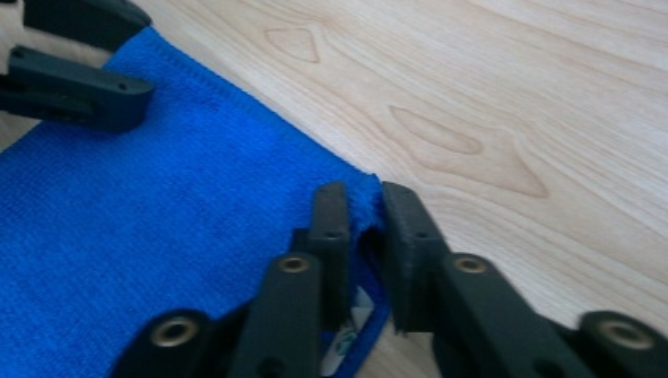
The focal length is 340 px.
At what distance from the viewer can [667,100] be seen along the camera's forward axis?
0.121 m

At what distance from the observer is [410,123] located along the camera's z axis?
128mm

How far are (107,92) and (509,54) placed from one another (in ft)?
0.464

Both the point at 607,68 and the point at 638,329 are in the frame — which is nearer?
the point at 638,329

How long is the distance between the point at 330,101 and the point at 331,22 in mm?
42

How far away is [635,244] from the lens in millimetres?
104

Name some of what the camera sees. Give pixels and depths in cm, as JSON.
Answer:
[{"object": "towel", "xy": [158, 229], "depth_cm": 9.8}]

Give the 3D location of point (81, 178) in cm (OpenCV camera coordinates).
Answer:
(-8.0, -0.3, 10.8)

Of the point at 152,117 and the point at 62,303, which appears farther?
the point at 152,117

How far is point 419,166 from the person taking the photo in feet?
0.397

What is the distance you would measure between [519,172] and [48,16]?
7.25 inches

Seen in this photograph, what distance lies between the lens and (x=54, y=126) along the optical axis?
0.117 meters

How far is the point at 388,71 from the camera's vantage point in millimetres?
138

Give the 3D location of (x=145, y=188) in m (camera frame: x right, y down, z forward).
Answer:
(-0.058, 0.000, 0.105)

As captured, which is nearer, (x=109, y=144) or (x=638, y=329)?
(x=638, y=329)

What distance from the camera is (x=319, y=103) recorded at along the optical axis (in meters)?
0.136

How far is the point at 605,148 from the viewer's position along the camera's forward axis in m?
0.116

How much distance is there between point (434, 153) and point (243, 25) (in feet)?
0.342
